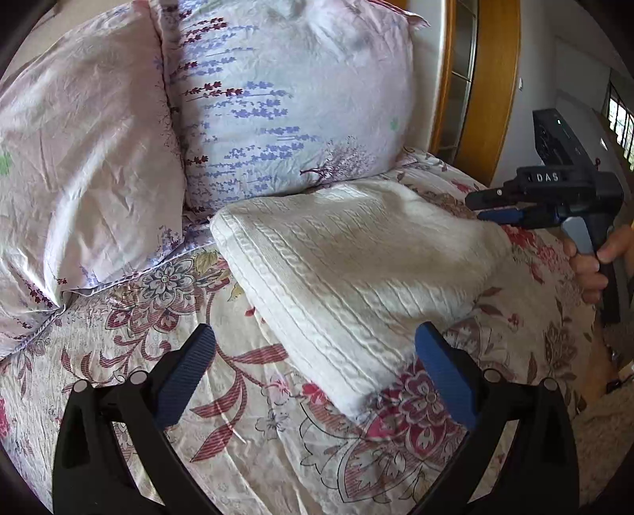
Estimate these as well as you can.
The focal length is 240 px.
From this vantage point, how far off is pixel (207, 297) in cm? 21.9cm.
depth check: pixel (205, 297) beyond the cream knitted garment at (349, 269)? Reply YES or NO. YES.
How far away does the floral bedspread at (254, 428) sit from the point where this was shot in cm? 13.3cm.
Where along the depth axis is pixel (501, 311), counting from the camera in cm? 20.5cm.
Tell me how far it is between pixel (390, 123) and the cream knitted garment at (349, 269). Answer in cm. 27.5cm.
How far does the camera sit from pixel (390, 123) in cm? 32.0cm.
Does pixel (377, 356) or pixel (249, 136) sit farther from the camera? Pixel (249, 136).
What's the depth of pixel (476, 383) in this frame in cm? 6.0cm.
